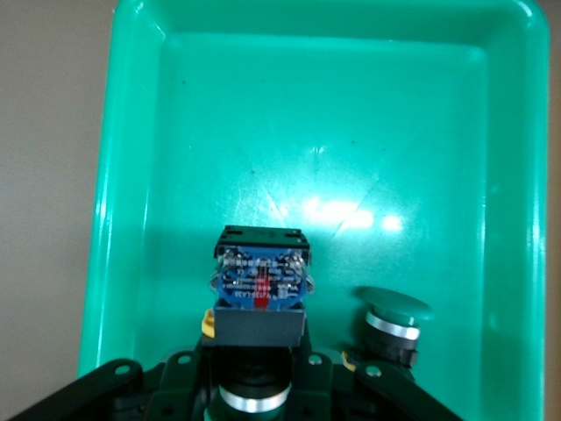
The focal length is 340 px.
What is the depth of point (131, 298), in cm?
20.7
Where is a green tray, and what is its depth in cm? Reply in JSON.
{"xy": [377, 126], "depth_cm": 21.4}
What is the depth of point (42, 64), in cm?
22.3
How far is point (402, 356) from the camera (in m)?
0.180
